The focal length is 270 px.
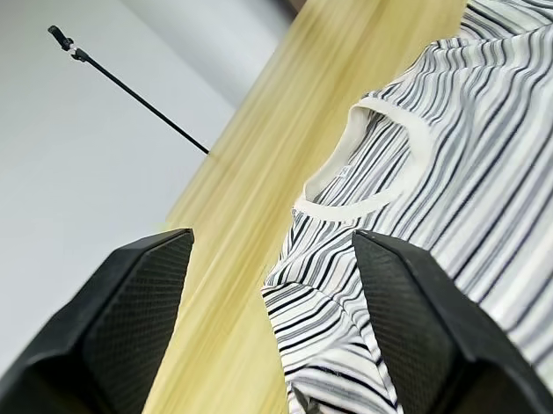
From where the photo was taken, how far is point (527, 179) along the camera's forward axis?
0.158 m

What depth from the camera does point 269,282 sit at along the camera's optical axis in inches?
11.29

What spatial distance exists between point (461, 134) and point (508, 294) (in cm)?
13.0

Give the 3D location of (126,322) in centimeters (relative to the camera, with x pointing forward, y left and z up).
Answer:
(6.0, 3.5, -2.7)

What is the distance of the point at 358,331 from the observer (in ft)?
0.591

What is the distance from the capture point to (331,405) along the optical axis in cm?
16.3

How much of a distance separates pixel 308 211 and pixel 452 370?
10.41 inches

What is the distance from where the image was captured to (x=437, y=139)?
22.7 centimetres

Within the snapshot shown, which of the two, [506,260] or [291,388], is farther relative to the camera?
[291,388]

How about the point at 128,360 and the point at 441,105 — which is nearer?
the point at 128,360

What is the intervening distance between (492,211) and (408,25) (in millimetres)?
350

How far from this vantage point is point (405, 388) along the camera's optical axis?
0.206ft

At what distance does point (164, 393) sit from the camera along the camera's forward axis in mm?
310

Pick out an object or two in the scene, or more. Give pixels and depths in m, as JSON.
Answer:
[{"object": "shoulder cloth", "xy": [322, 350], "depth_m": 0.192}]

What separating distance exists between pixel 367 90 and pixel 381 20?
0.202 meters

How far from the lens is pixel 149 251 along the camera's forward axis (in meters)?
0.073

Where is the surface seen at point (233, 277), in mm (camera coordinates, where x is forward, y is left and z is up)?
(352, 58, -95)
